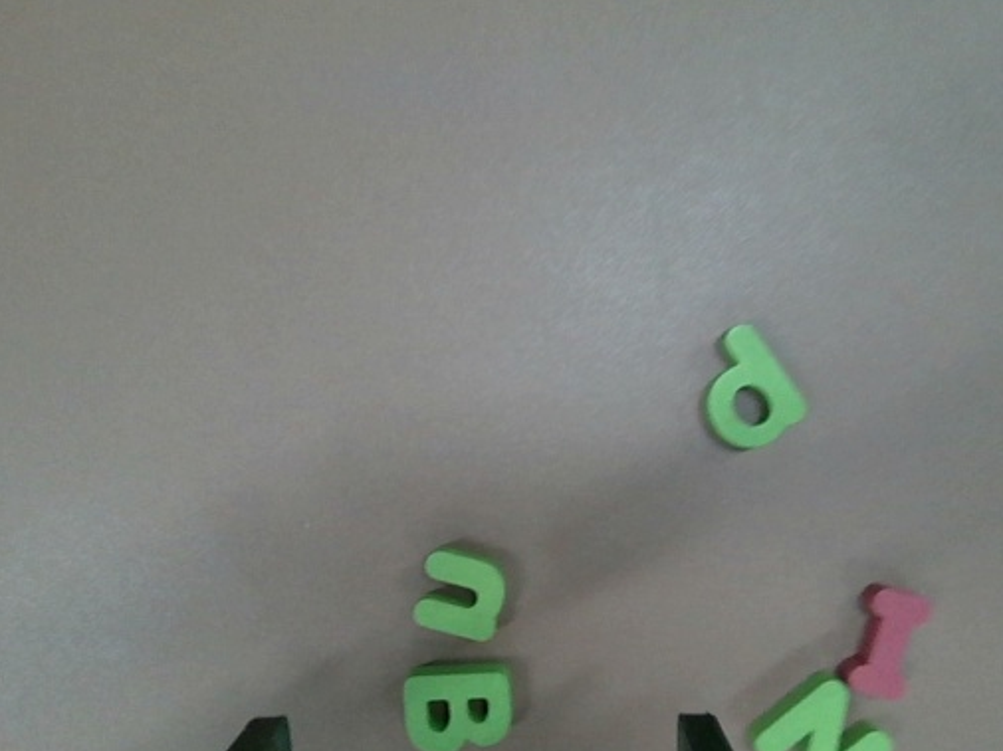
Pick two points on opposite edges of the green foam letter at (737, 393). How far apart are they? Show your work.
True size ≈ 2.5 cm
Edges: (706, 416), (779, 365)
Size in pixels = √((779 - 706)² + (416 - 365)²) = 89 px
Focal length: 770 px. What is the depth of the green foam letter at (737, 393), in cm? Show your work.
Distance from the camera = focal length × true size / size in pixels = 770 × 2.5 / 89 = 21.6 cm
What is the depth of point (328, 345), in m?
0.223
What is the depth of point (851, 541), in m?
0.225
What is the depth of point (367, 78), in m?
0.216
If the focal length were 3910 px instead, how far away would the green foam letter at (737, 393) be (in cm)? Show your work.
Distance from the camera = focal length × true size / size in pixels = 3910 × 2.5 / 89 = 109.8 cm
